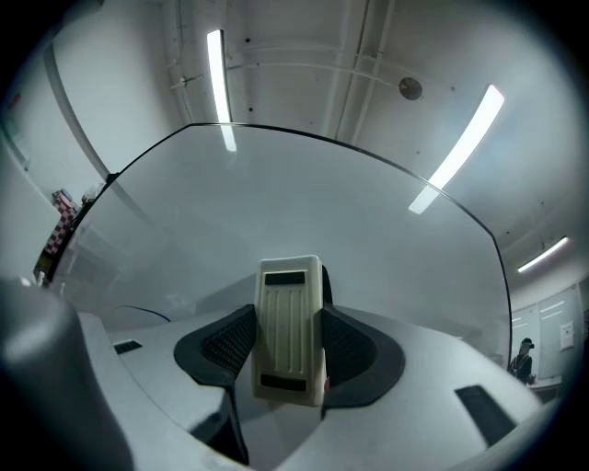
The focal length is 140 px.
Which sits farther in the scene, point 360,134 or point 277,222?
point 360,134

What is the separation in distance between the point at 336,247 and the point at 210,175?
0.817 feet

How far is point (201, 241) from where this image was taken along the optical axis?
15.8cm

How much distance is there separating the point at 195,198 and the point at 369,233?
272mm

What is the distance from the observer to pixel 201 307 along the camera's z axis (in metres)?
0.120

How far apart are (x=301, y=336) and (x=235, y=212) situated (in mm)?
166

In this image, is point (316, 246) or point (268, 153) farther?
point (268, 153)

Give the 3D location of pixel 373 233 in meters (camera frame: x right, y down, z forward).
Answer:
(0.114, -0.002, 0.184)

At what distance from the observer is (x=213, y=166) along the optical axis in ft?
0.776

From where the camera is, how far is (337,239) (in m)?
0.174

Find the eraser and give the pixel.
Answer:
(289, 327)

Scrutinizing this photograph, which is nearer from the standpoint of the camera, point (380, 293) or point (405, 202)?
point (380, 293)

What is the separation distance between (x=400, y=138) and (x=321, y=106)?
118.3 centimetres

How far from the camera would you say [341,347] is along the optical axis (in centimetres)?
6.7

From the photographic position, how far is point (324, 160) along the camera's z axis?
0.880 ft

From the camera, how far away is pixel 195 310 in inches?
4.64

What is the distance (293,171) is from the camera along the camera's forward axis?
23.9cm

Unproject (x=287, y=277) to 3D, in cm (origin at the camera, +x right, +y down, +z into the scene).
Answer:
(-0.4, 3.1, 9.7)
